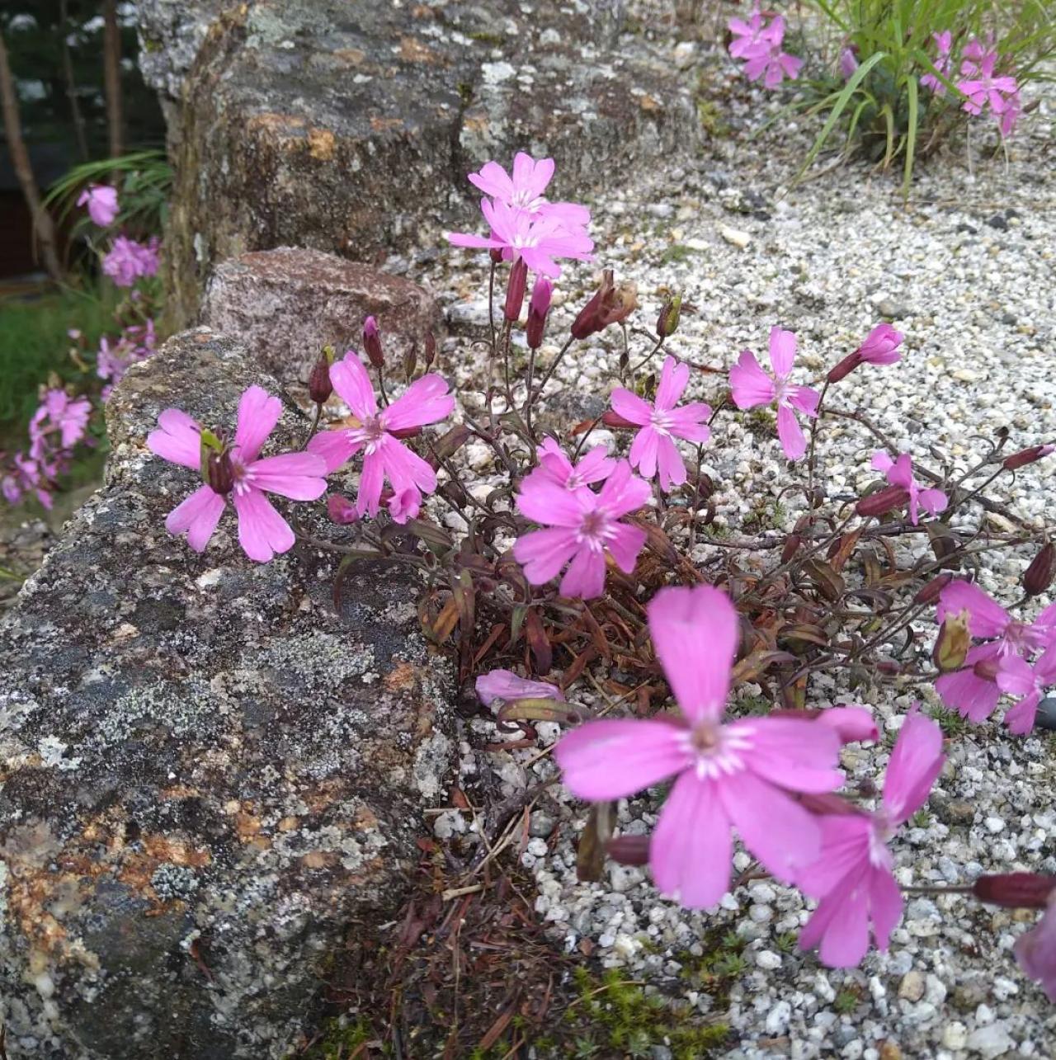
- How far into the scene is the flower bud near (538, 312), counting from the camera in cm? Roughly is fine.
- 40 centimeters
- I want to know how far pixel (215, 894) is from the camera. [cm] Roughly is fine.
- 36 centimeters
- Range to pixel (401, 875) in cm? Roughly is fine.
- 37 centimeters
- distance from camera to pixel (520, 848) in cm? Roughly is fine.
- 38 centimeters
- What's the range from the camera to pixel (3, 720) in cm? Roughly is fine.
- 38 centimeters
